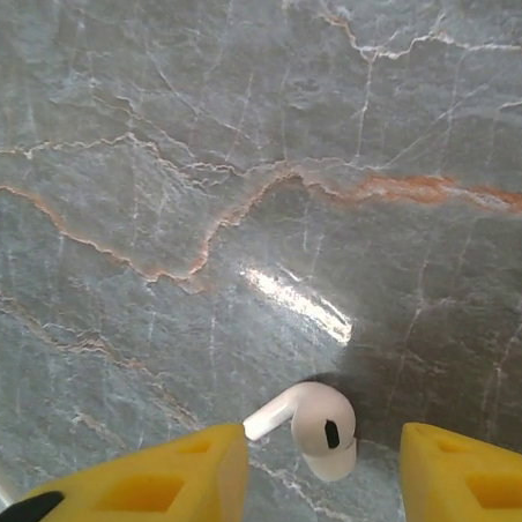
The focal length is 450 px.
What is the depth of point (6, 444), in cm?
17.9
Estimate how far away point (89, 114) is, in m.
0.139
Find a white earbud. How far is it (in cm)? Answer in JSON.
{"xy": [323, 418], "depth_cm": 10.1}
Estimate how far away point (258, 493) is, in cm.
12.6
